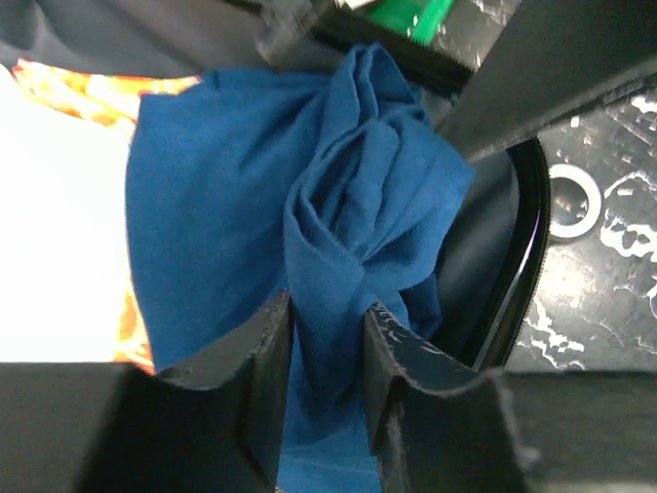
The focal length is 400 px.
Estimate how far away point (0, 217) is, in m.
0.217
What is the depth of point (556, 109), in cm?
12.2
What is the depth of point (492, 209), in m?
0.215
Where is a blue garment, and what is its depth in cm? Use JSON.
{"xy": [329, 257], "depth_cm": 11.7}
